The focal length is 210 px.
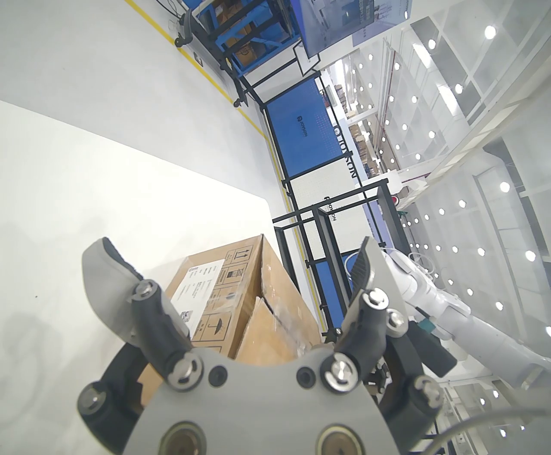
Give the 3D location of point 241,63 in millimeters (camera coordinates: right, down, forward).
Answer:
(-300, -2282, 2718)

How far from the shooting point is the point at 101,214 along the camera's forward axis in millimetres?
268

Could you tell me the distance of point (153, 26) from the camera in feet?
4.957

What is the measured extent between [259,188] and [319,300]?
185.8 centimetres

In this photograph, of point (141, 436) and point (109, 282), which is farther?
point (109, 282)

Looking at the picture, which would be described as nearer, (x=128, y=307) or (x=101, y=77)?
(x=128, y=307)

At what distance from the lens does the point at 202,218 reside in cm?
46.0

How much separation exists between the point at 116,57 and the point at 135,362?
1697mm

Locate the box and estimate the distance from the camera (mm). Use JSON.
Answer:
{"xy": [215, 284], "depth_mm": 282}

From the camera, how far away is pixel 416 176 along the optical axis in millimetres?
4150

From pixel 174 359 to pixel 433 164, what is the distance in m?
5.345

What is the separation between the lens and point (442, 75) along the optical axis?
3.199m

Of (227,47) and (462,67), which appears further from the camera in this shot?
(462,67)

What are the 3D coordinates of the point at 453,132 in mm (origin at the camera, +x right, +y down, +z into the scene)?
(3339, -1733, 3376)

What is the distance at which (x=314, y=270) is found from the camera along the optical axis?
3.084m

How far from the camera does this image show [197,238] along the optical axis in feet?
1.402

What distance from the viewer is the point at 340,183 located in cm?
297.2

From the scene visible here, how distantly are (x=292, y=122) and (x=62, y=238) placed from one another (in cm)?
361.6
